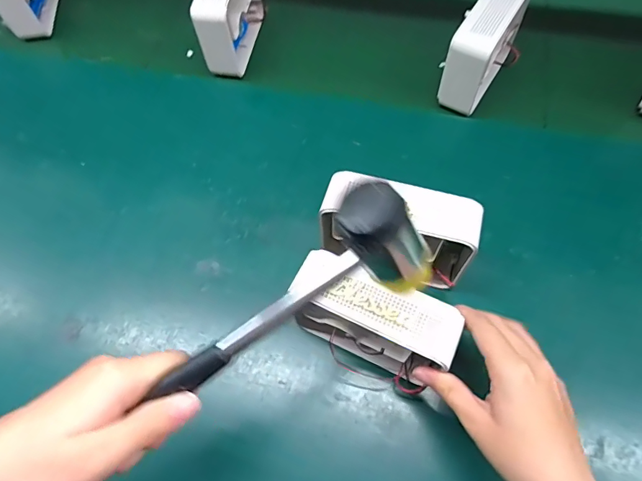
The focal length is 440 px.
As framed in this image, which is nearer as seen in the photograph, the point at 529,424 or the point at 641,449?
the point at 529,424

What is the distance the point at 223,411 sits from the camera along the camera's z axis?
1.240ft

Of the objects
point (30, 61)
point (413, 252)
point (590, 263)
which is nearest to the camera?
point (413, 252)

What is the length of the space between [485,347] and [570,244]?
19.4 centimetres

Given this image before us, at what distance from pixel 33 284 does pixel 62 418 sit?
27.3 centimetres

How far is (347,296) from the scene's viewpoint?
1.039 feet

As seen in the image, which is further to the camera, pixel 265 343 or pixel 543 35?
pixel 543 35

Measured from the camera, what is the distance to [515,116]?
1.692ft

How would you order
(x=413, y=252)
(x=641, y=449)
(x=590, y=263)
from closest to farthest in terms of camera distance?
(x=413, y=252) → (x=641, y=449) → (x=590, y=263)

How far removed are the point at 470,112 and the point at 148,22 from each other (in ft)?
1.514

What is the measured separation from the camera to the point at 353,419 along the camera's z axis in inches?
14.70

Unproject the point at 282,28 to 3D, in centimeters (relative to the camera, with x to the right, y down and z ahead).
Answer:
(-5.1, -28.3, 59.4)

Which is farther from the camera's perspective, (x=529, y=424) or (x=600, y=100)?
(x=600, y=100)

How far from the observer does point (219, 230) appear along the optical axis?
453 mm

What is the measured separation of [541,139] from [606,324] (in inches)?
8.25

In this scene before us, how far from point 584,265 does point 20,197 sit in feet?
1.916

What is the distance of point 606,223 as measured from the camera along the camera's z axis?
435mm

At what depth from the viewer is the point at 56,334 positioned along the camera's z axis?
411mm

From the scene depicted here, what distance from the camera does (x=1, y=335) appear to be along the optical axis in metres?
0.414

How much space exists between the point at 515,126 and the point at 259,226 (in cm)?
30.7

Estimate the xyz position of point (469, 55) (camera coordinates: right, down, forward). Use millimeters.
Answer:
(150, -186, 451)

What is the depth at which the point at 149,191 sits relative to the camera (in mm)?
484

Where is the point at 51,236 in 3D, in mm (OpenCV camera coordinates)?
(-282, -4, 458)
